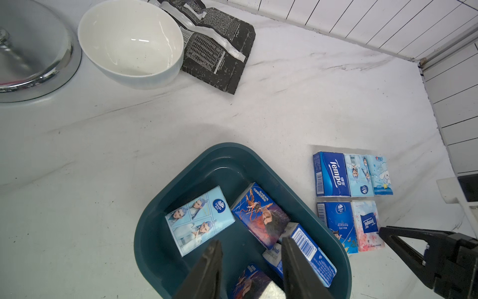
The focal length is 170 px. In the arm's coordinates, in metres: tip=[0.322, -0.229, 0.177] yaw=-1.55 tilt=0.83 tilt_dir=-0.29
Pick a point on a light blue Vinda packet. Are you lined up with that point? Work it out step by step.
Light blue Vinda packet: pixel (199, 219)
Spot straight below the gripper: (215, 224)
Error right in the image ~ -0.022 m
Error up in the image ~ 0.006 m
Image right, in the arm's axes = (cos(yaw), sin(yaw)) = (cos(-1.55), sin(-1.55)) = (0.021, -1.000)
Image up, in the arm's axes = (-sin(yaw), cos(yaw)) = (1.000, 0.021)
Move = error right * image right + error up * image up = -0.022 * (0.021, -1.000) + 0.006 * (1.000, 0.021) = (0.006, 0.022) m
Target = tip + move = (0.322, -0.229) + (0.006, 0.022) = (0.328, -0.207) m
Distance to move = sqrt(0.006**2 + 0.022**2) = 0.023 m
Lined up (within 0.02 m)? 0.023 >= 0.02, so no
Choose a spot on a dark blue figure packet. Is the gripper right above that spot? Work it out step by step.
Dark blue figure packet: pixel (258, 214)
Spot straight below the gripper: (215, 224)
Error right in the image ~ 0.056 m
Error up in the image ~ 0.011 m
Image right, in the arm's axes = (cos(yaw), sin(yaw)) = (cos(-1.55), sin(-1.55)) = (0.021, -1.000)
Image up, in the arm's axes = (-sin(yaw), cos(yaw)) = (1.000, 0.021)
Move = error right * image right + error up * image up = 0.056 * (0.021, -1.000) + 0.011 * (1.000, 0.021) = (0.012, -0.056) m
Target = tip + move = (0.322, -0.229) + (0.012, -0.056) = (0.334, -0.285) m
Distance to move = sqrt(0.012**2 + (-0.056)**2) = 0.057 m
Lined up (within 0.02 m)? 0.057 >= 0.02, so no
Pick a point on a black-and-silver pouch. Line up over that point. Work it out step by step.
Black-and-silver pouch: pixel (220, 51)
Spot straight below the gripper: (215, 224)
Error right in the image ~ -0.004 m
Error up in the image ~ 0.267 m
Image right, in the arm's axes = (cos(yaw), sin(yaw)) = (cos(-1.55), sin(-1.55)) = (0.021, -1.000)
Image up, in the arm's axes = (-sin(yaw), cos(yaw)) = (1.000, 0.021)
Move = error right * image right + error up * image up = -0.004 * (0.021, -1.000) + 0.267 * (1.000, 0.021) = (0.267, 0.010) m
Target = tip + move = (0.322, -0.229) + (0.267, 0.010) = (0.589, -0.219) m
Distance to move = sqrt(0.267**2 + 0.010**2) = 0.267 m
Already lined up (within 0.02 m)? 0.267 >= 0.02, so no
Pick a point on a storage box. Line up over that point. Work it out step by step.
Storage box: pixel (220, 168)
Spot straight below the gripper: (215, 224)
Error right in the image ~ 0.007 m
Error up in the image ~ 0.074 m
Image right, in the arm's axes = (cos(yaw), sin(yaw)) = (cos(-1.55), sin(-1.55)) = (0.021, -1.000)
Image up, in the arm's axes = (-sin(yaw), cos(yaw)) = (1.000, 0.021)
Move = error right * image right + error up * image up = 0.007 * (0.021, -1.000) + 0.074 * (1.000, 0.021) = (0.074, -0.005) m
Target = tip + move = (0.322, -0.229) + (0.074, -0.005) = (0.396, -0.234) m
Distance to move = sqrt(0.074**2 + (-0.005)**2) = 0.074 m
Already lined up (within 0.02 m)? 0.074 >= 0.02, so no
